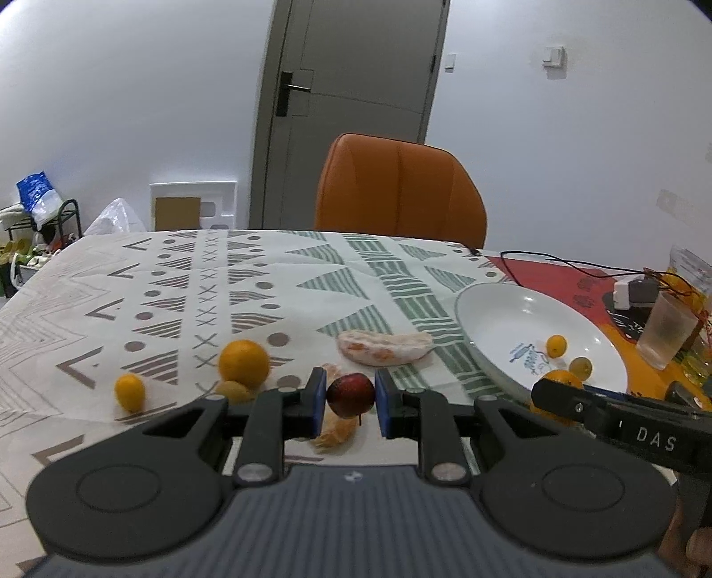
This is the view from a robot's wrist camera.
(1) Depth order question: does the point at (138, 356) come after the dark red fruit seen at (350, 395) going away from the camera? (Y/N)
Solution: Y
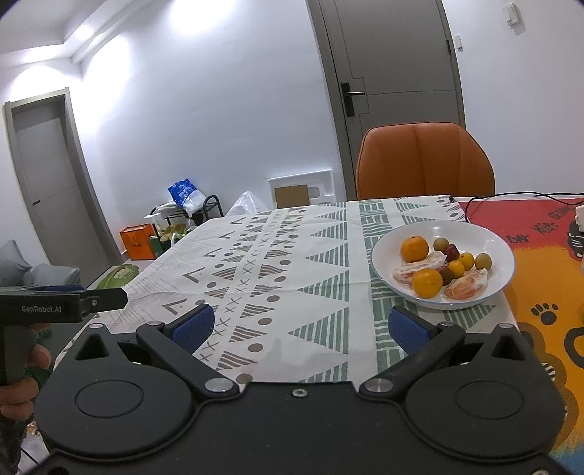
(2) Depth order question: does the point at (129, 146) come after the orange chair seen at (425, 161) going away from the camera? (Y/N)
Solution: Y
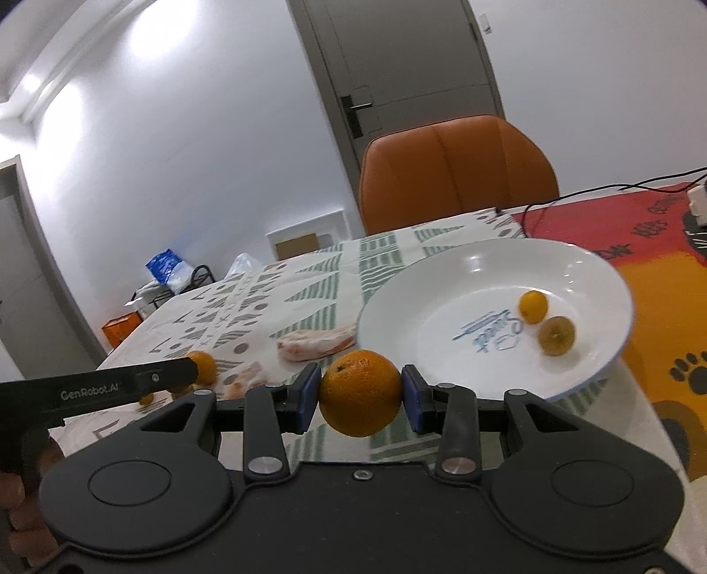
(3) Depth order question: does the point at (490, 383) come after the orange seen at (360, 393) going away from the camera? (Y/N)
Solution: Y
